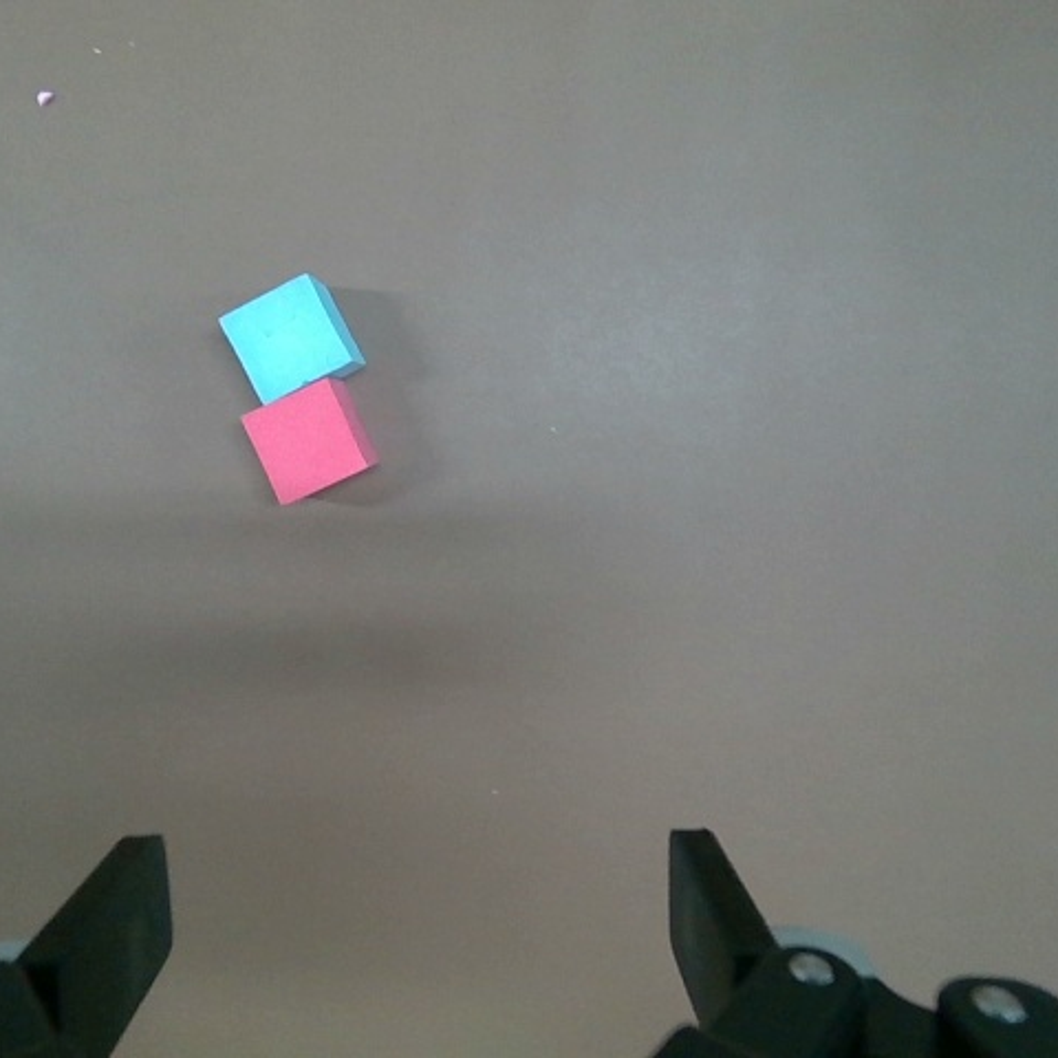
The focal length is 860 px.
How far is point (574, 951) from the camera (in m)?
0.618
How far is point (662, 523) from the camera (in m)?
0.571
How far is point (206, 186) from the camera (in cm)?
55.4
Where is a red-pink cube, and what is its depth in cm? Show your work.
Pixel: (307, 435)
Edge pixels: (260, 462), (359, 417)
Apparent span = sqrt((359 - 260)^2 + (462 - 417)^2) = 109 px
Real span ≈ 6.6 cm
Depth = focal length * real span / apparent span = 860 * 6.6 / 109 = 52.1 cm
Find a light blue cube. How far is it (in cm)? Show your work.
Pixel: (287, 336)
Edge pixels: (242, 367), (340, 317)
Apparent span = sqrt((340 - 242)^2 + (367 - 317)^2) = 110 px
Real span ≈ 6.6 cm
Depth = focal length * real span / apparent span = 860 * 6.6 / 110 = 51.6 cm
